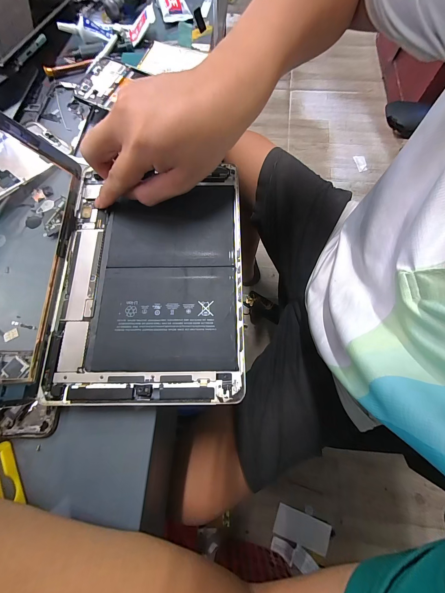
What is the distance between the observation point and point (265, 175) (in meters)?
0.52

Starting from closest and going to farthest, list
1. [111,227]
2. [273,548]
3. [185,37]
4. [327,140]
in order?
[111,227], [185,37], [273,548], [327,140]

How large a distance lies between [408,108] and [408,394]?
50.5 centimetres

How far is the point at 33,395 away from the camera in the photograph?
19.8 cm

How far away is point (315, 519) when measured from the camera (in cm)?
78.5

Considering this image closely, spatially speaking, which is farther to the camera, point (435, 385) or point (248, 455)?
point (248, 455)

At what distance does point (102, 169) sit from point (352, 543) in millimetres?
1121

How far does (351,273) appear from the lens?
1.155 ft

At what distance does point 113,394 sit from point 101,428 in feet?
0.14

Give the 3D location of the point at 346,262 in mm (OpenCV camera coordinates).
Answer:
(186, -53, 368)

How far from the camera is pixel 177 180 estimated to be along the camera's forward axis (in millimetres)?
211

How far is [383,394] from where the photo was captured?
0.712ft

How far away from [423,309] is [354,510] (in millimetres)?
882

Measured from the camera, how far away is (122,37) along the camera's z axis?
1.077 ft

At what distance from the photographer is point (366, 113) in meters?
1.22

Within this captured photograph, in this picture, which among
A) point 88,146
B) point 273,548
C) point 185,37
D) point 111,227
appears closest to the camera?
point 88,146

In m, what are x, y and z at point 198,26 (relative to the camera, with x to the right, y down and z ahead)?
(-0.035, -0.401, 0.348)

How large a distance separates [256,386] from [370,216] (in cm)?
31.4

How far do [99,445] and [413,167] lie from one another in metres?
0.39

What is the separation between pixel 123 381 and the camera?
0.21m

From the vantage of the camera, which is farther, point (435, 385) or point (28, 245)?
point (28, 245)

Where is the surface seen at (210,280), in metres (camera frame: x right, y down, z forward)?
(-0.011, -0.016, 0.231)
